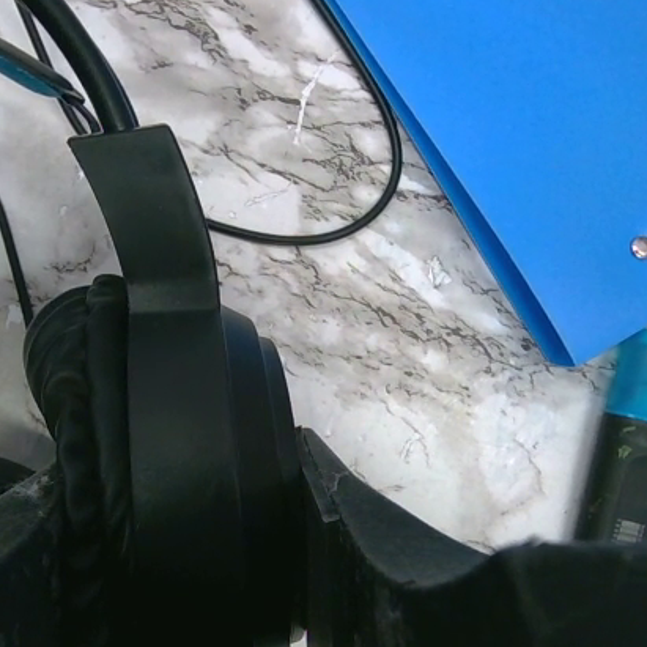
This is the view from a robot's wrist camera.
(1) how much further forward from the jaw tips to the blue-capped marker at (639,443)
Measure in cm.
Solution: 3.4 cm
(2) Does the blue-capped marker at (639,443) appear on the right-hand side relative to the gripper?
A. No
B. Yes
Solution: B
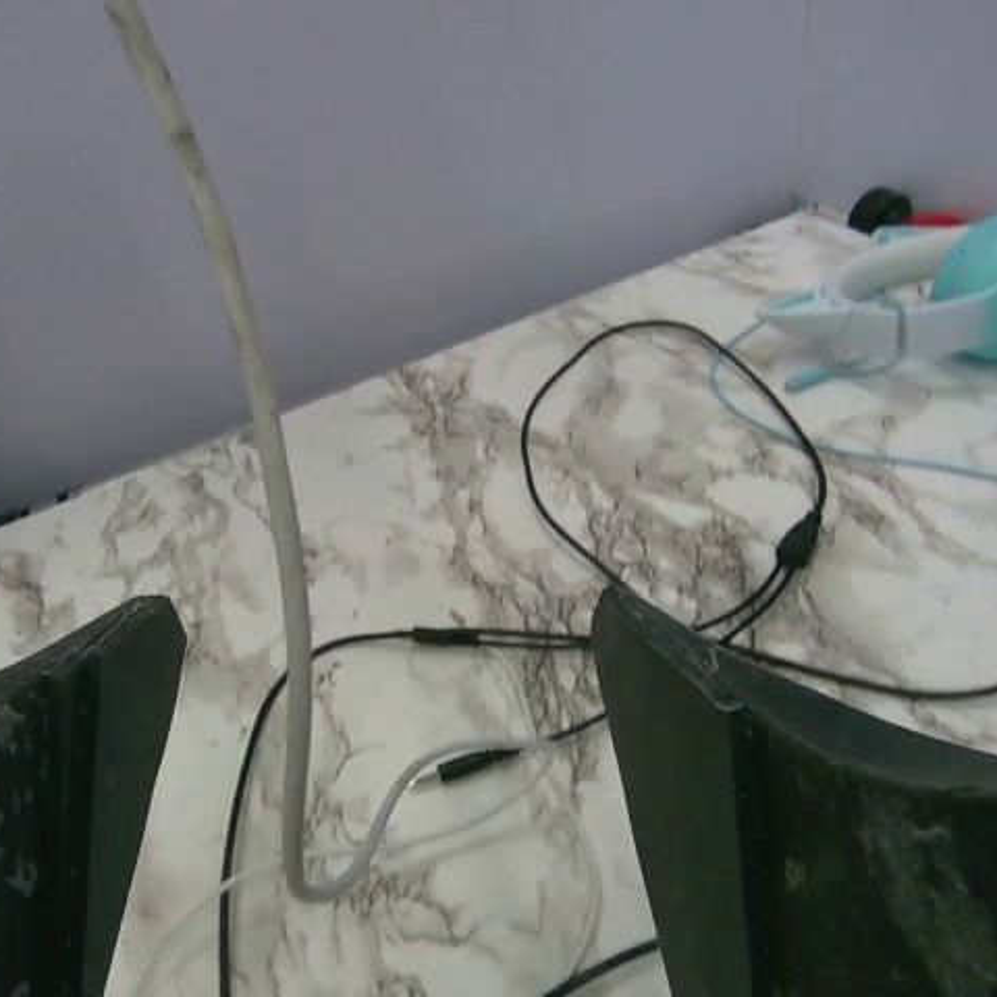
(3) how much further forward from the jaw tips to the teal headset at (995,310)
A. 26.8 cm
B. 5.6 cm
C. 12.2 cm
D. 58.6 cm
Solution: A
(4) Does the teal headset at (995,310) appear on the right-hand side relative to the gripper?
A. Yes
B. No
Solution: A
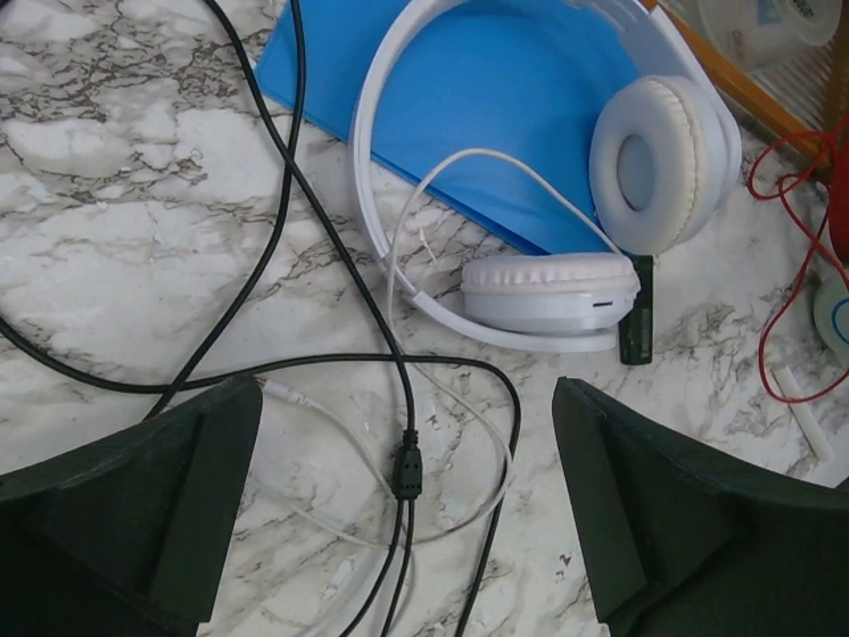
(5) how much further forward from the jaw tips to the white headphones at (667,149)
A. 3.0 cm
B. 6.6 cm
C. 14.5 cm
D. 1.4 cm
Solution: C
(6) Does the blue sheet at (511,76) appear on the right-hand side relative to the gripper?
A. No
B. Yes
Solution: B
